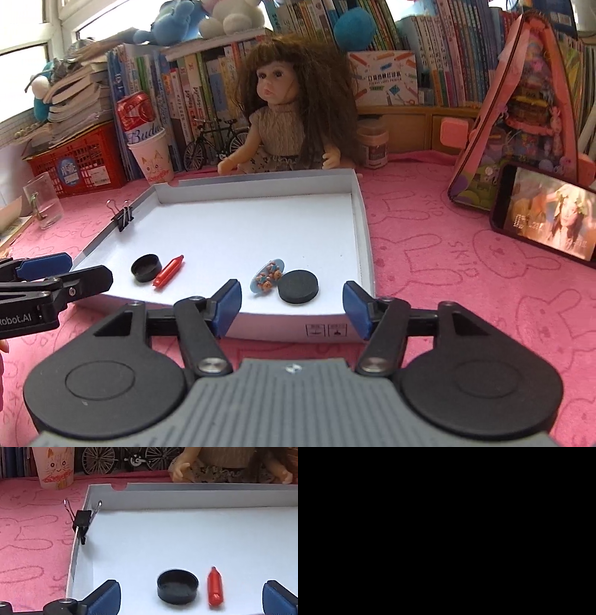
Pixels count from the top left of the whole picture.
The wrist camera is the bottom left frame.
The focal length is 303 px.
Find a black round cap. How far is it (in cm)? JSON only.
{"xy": [178, 586], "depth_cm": 24.4}
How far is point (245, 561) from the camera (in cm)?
29.8
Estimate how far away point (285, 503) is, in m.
0.421
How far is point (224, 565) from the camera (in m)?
0.289
